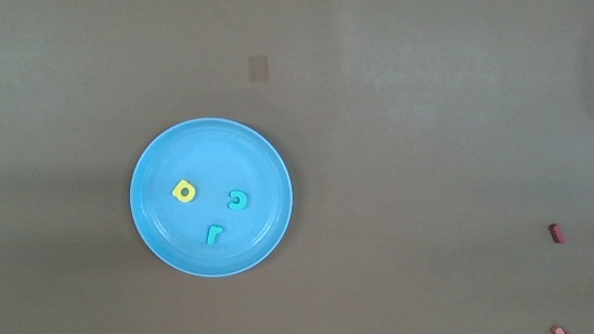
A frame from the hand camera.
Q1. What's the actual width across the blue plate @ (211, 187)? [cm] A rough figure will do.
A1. Something like 20 cm.

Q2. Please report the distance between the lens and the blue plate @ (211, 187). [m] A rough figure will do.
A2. Around 0.53 m.

